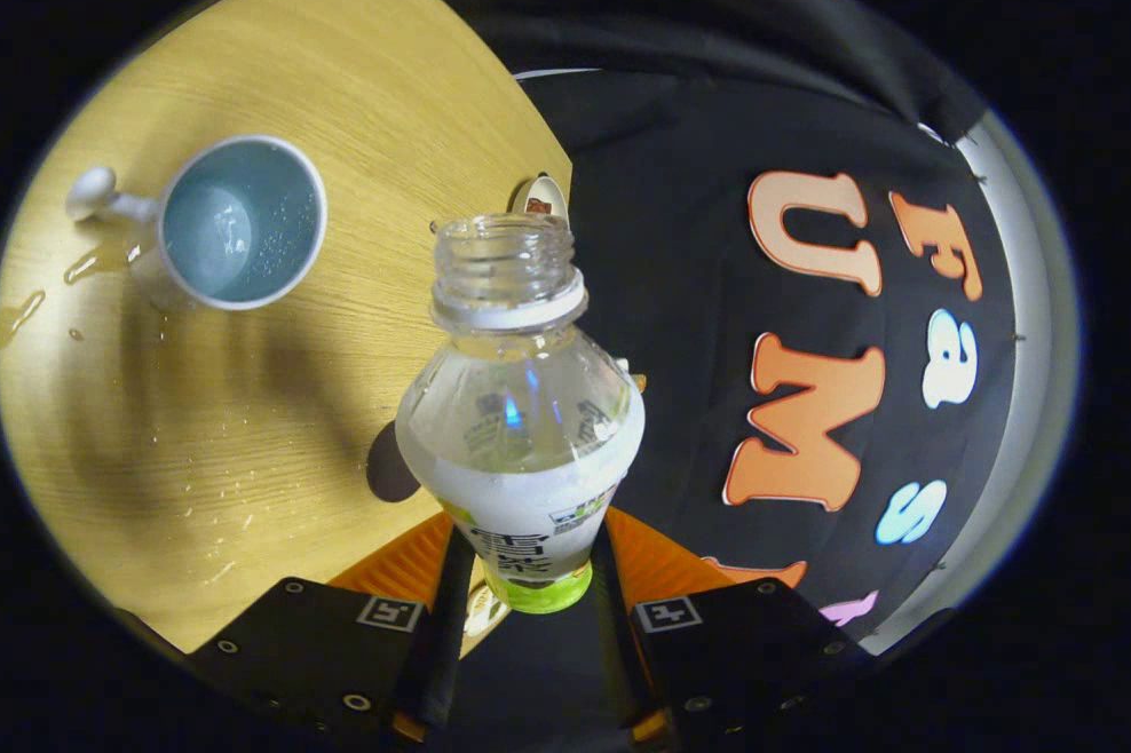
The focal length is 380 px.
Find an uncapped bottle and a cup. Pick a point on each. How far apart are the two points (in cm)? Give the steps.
Uncapped bottle: at (522, 433), depth ≈ 7.4 cm
Cup: at (243, 222), depth ≈ 14.9 cm
Offset across the image ≈ 19.1 cm
Depth offset = 14.9 - 7.4 = 7.5 cm
Total distance = √(offset across the image² + depth offset²) = √(19.1² + 7.5²) = 20.5 cm
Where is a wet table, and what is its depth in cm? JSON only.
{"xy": [275, 433], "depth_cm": 19.8}
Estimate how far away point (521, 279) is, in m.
0.07
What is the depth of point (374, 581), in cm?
8.2
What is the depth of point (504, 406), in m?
0.07
